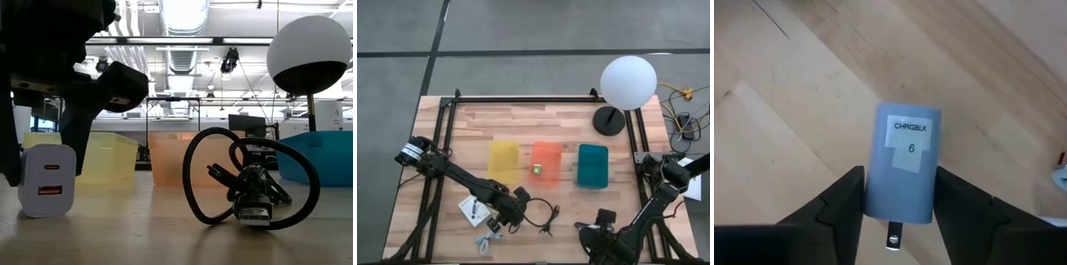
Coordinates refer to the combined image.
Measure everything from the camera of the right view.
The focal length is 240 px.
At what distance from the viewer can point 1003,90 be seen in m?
0.13

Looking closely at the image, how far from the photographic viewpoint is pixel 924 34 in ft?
0.43

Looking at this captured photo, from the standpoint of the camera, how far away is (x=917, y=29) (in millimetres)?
132

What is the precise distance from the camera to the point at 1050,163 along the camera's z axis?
0.13 meters

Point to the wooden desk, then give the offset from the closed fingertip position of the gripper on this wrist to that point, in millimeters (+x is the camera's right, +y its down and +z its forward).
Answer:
[750, 110], offset (-81, -32, 17)

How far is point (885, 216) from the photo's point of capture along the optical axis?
8.8cm

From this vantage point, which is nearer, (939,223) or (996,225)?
(996,225)

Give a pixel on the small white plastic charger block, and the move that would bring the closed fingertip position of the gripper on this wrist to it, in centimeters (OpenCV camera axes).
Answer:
(901,162), offset (0.1, -0.9, -2.0)

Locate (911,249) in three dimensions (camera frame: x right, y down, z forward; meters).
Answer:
(0.011, 0.062, 0.125)

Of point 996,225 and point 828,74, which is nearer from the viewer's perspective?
point 996,225

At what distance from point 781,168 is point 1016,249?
113mm

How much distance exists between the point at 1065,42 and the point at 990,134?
0.07 metres

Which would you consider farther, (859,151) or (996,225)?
(859,151)

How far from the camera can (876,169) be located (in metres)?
0.09

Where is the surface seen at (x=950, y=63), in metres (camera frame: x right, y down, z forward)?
(0.032, -0.037, 0.132)

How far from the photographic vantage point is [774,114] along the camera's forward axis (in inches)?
5.00

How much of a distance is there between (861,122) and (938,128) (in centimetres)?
4.9

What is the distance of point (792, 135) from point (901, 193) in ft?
0.24

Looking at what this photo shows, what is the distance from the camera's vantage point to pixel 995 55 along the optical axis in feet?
0.44
